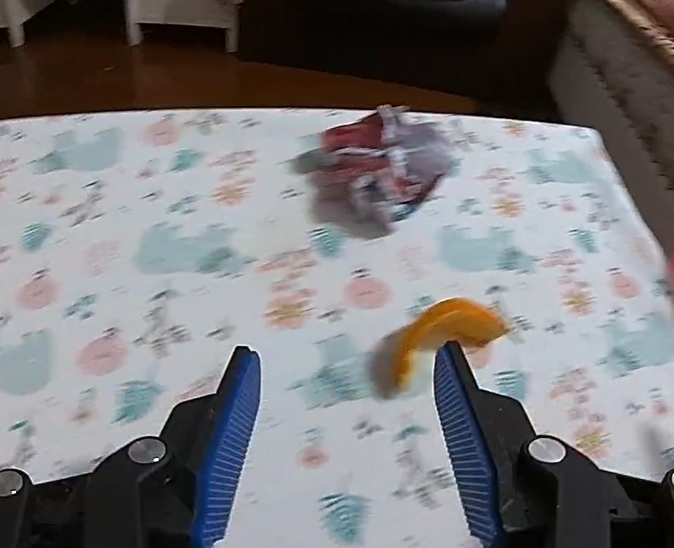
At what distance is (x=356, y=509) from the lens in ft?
0.62

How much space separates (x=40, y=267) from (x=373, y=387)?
0.19 meters

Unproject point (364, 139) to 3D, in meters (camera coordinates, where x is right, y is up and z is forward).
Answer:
(0.017, 0.085, 0.304)

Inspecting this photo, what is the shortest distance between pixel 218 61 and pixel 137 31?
1.108ft

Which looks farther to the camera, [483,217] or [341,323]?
[483,217]

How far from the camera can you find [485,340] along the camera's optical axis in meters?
0.25

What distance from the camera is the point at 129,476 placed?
0.07m

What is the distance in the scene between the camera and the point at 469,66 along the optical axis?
1.28 meters

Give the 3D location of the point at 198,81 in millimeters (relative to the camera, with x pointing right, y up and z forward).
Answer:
(-403, 546, 1305)

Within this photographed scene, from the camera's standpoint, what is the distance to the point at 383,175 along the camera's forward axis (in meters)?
0.27

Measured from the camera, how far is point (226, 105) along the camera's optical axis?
1234mm

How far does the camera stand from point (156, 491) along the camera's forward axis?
7.4 centimetres

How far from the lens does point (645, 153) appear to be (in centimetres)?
80.3

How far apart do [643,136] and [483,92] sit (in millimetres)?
616

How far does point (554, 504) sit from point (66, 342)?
0.751 feet

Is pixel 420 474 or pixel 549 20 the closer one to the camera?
pixel 420 474

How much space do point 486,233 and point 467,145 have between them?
0.287 feet

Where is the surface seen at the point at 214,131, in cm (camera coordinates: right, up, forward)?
(-8.6, 9.8, 32.7)

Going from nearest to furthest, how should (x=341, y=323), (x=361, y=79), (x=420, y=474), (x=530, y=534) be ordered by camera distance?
(x=530, y=534)
(x=420, y=474)
(x=341, y=323)
(x=361, y=79)

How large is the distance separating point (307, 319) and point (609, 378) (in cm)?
16.9

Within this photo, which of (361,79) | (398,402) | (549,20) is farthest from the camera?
(361,79)

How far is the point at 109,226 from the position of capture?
0.27 m

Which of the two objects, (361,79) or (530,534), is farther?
(361,79)
